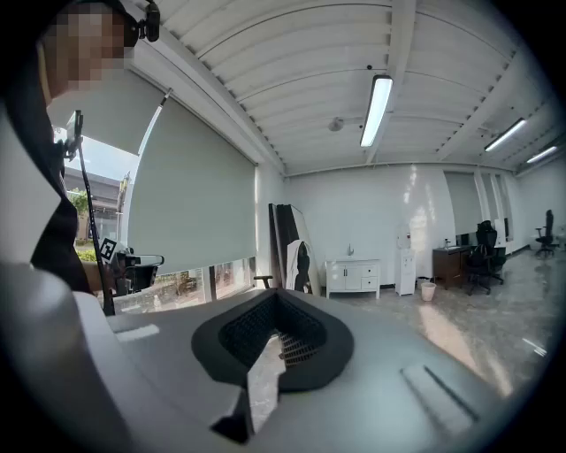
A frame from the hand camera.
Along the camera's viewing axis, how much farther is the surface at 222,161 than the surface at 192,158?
Roughly 1.4 ft.
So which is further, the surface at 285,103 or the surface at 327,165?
The surface at 327,165.
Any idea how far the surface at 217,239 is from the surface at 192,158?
Roughly 3.0 ft.
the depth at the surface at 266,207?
Roughly 7.6 ft.
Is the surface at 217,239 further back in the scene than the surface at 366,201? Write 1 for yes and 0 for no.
0
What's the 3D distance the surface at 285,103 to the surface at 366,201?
Roughly 8.2 ft.
